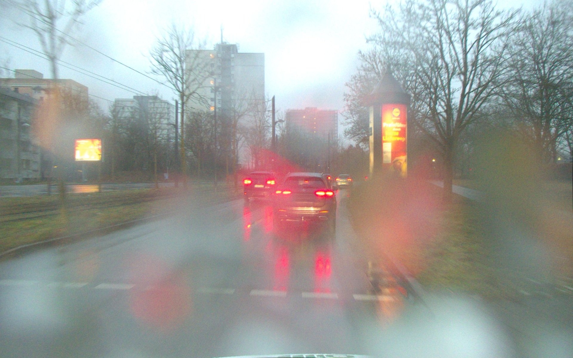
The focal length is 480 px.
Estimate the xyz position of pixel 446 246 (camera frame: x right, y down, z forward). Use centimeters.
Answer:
(310, 134, 962)

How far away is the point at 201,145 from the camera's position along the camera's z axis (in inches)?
2099

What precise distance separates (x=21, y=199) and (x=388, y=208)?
62.1 feet

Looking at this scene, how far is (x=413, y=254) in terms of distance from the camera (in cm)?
893

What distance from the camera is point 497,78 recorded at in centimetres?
1940

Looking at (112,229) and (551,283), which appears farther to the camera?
(112,229)

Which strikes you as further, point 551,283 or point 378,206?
point 378,206

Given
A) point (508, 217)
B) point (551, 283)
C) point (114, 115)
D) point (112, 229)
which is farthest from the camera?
point (114, 115)

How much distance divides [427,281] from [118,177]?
66.9 metres

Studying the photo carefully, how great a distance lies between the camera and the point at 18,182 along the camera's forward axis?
48.4 m

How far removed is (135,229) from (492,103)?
14.9 metres

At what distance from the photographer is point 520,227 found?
11838 millimetres

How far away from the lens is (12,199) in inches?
962

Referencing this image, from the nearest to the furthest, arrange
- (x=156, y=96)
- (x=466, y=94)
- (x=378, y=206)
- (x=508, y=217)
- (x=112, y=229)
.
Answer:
(x=112, y=229), (x=508, y=217), (x=378, y=206), (x=466, y=94), (x=156, y=96)

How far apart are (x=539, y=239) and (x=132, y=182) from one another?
214ft

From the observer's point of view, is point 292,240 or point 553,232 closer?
point 553,232

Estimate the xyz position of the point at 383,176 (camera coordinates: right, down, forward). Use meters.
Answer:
(3.47, 0.01, 18.24)

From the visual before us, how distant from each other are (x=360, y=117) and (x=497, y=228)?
33.8ft

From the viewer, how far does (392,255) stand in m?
9.21

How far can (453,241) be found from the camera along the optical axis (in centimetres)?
1023

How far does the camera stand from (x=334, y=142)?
43.3ft

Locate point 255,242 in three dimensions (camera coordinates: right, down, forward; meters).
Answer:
(-0.98, 1.71, 13.11)

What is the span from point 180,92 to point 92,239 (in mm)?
12293
